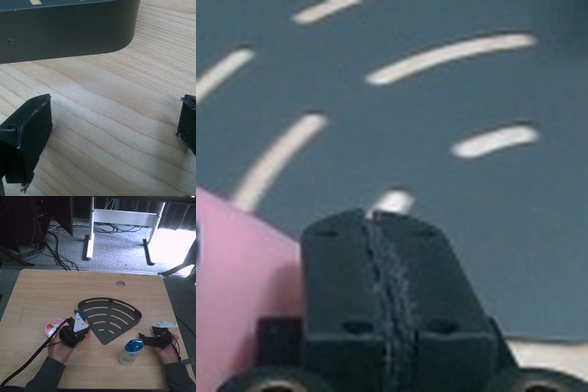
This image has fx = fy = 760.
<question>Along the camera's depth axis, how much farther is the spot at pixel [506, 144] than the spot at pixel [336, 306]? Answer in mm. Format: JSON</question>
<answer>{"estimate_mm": 151}</answer>
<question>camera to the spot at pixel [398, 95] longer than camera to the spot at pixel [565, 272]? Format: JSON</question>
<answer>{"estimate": true}</answer>
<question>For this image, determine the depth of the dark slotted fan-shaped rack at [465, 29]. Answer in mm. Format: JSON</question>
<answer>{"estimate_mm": 268}</answer>
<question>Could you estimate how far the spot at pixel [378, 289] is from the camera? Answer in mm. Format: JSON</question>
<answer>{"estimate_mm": 93}</answer>
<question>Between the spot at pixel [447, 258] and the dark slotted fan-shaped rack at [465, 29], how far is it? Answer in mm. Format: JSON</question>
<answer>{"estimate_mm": 180}</answer>
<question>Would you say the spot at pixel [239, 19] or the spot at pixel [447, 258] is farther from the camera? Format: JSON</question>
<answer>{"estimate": "spot at pixel [239, 19]"}</answer>
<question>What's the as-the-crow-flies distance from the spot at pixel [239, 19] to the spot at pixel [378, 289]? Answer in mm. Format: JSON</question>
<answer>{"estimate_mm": 202}</answer>
